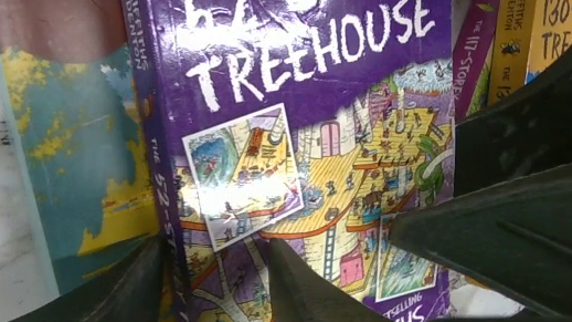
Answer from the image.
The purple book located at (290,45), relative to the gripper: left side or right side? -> Right.
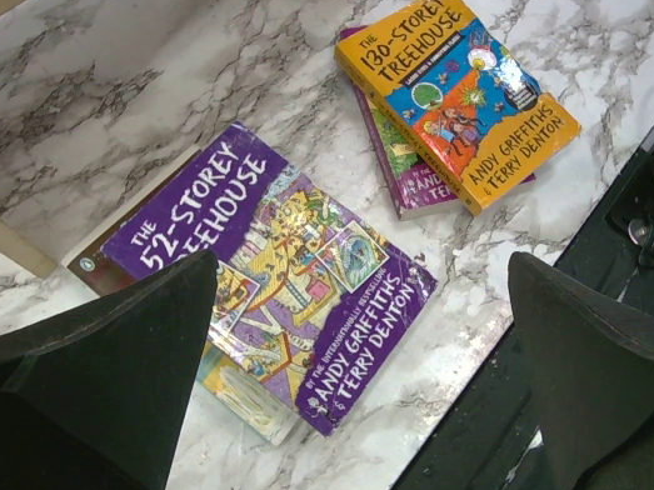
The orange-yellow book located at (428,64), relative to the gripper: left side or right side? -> Right.
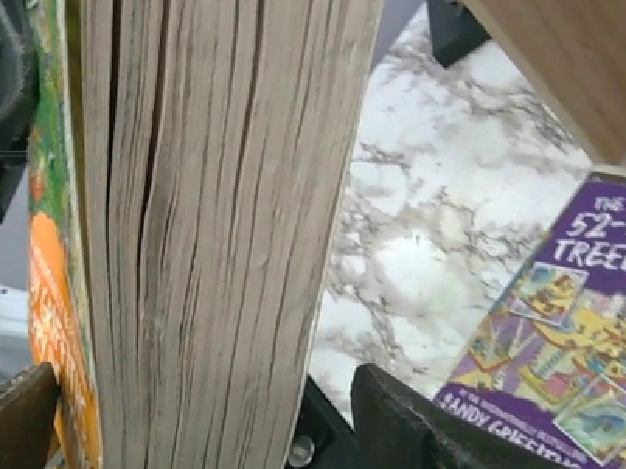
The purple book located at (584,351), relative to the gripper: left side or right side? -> Right.
